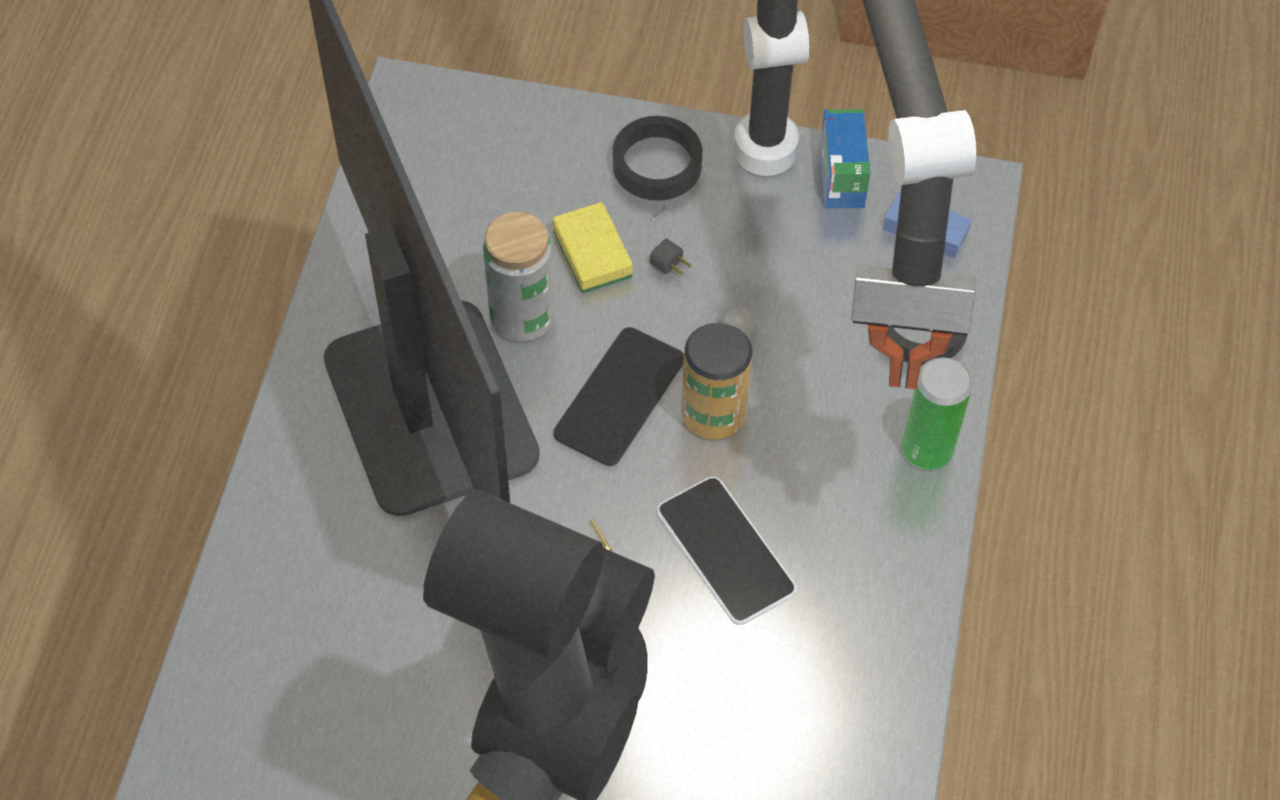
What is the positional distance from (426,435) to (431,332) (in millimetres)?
238

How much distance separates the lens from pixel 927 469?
2048 mm

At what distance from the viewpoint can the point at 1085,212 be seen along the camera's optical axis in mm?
3380

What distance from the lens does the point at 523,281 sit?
203.0 cm

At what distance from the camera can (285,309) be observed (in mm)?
3267

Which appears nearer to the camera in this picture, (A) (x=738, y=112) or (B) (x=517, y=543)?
(B) (x=517, y=543)

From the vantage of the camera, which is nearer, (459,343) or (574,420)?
(459,343)

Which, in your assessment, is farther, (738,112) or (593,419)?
(738,112)

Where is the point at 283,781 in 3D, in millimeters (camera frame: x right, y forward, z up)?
(-326, 1879, -349)

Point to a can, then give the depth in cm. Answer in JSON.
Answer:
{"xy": [936, 413], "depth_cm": 195.7}

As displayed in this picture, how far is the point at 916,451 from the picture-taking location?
202.9cm

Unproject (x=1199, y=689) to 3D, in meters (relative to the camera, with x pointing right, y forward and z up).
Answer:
(0.801, 2.942, -0.414)

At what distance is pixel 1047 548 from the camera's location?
10.031ft

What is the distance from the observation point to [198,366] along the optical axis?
10.531ft

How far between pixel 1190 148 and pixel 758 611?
1806 mm

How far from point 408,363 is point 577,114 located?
1.514 ft

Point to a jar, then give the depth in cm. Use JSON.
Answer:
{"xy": [519, 276], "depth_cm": 202.2}

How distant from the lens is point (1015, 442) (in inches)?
124.08

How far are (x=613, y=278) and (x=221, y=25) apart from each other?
166.2cm
